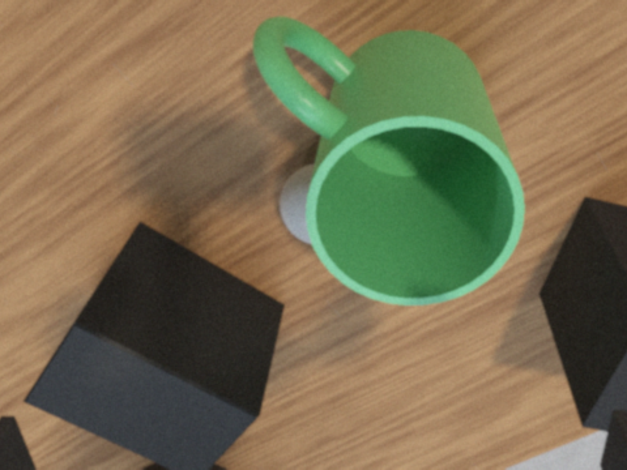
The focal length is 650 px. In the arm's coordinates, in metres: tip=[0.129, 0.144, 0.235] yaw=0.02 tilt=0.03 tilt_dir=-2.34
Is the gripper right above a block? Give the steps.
Block: pixel (165, 355)
Going straight down, the gripper lands at: (360, 77)
Error right in the picture ≈ -0.080 m
Error up in the picture ≈ -0.093 m
Picture right, in the arm's axes = (cos(yaw), sin(yaw)) = (cos(0.02), sin(0.02)) = (1.000, 0.020)
Picture up, in the arm's axes = (-sin(yaw), cos(yaw)) = (-0.020, 1.000)
Move = error right × picture right + error up × picture up = -0.080 × (1.000, 0.020) + (-0.093) × (-0.020, 1.000) = (-0.078, -0.095) m
New position = tip + move = (0.129, 0.144) + (-0.078, -0.095) = (0.051, 0.049) m
Length of the move = √((-0.078)² + (-0.095)²) = 0.123 m
Lined up (within 0.02 m)? 0.123 ≥ 0.02, so no
